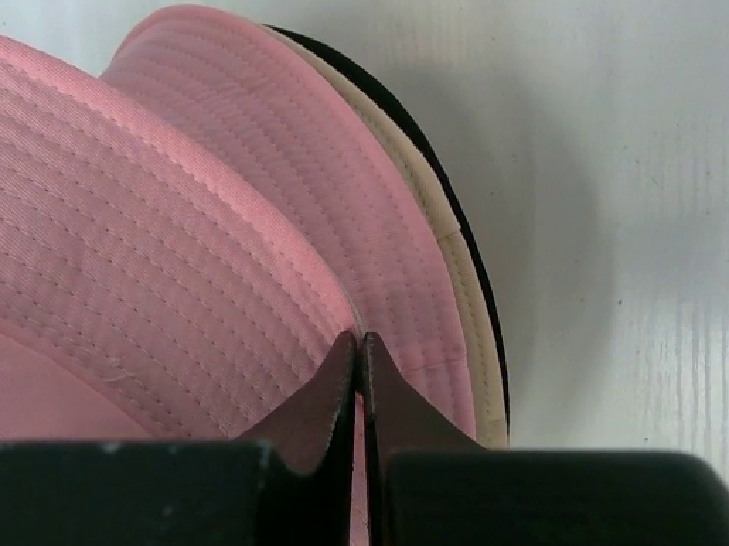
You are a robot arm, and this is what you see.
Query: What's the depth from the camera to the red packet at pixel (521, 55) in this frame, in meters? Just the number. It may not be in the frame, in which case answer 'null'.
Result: null
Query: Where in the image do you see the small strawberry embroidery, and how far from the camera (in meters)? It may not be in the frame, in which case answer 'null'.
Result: null
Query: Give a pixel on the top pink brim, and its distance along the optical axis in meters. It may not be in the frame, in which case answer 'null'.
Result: (263, 215), 0.150 metres
